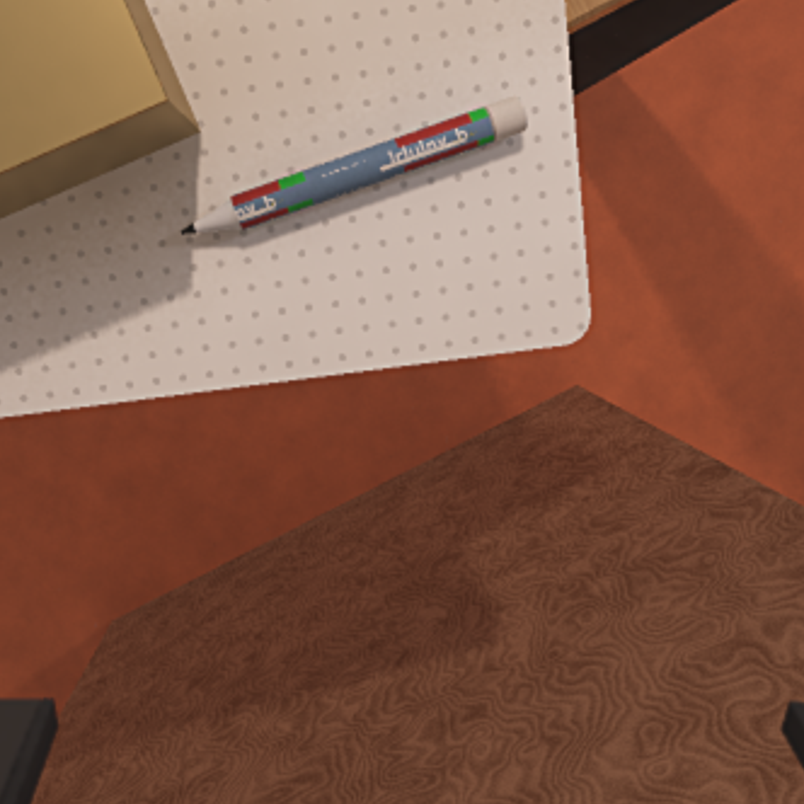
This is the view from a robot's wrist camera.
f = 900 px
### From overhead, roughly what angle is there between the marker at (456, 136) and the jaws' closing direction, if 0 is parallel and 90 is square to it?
20°

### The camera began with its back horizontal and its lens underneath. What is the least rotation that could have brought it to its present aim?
11°

